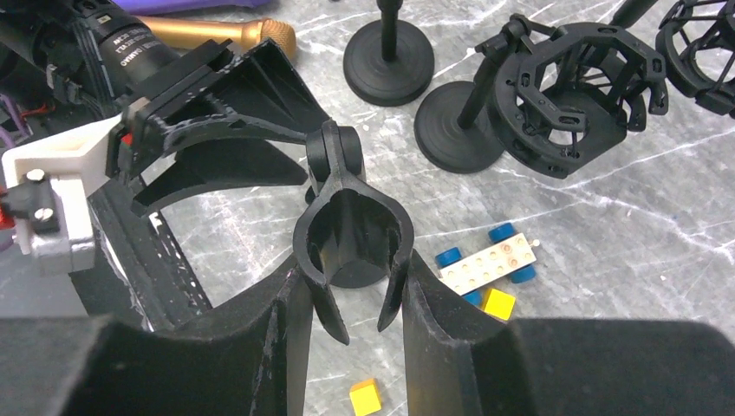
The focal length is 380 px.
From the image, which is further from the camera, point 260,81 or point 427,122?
point 427,122

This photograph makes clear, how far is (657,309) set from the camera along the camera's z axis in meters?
0.402

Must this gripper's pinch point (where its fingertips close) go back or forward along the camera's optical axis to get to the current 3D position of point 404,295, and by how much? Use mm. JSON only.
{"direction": "back", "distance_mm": 39}

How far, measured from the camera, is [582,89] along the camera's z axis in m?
0.275

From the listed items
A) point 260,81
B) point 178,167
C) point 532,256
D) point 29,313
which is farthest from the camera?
point 29,313

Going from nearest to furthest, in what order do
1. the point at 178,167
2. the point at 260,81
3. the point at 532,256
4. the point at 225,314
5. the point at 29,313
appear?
1. the point at 225,314
2. the point at 260,81
3. the point at 178,167
4. the point at 532,256
5. the point at 29,313

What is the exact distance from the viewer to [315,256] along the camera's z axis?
0.396 ft

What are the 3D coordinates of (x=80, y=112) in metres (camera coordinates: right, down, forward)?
(-0.327, -0.105, 0.414)

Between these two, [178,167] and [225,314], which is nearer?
[225,314]

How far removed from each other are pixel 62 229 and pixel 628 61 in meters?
0.321

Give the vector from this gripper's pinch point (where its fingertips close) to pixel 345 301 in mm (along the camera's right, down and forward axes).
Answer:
(-26, 85, 263)

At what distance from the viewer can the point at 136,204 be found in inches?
9.20

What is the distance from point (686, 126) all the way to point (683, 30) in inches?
10.11

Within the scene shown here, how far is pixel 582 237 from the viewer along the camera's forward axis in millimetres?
417

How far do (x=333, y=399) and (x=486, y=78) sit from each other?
13.74 inches

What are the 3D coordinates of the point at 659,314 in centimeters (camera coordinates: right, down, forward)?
(30.7, 11.6, 40.1)

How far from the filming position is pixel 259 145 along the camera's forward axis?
290 mm

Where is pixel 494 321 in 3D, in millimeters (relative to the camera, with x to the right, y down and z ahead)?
(24, 23, 74)

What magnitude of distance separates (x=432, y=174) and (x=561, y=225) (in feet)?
0.506

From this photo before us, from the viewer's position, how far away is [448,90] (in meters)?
0.436

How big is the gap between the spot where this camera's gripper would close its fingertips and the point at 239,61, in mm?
140

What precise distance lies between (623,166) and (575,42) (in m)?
0.261

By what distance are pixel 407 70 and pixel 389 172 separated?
0.398 ft

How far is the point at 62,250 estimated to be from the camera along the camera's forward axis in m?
0.167

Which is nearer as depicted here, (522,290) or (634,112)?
(634,112)

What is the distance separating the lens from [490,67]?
296 millimetres

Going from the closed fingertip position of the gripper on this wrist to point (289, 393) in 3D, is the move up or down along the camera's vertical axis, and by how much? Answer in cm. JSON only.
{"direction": "down", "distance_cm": 2.9}
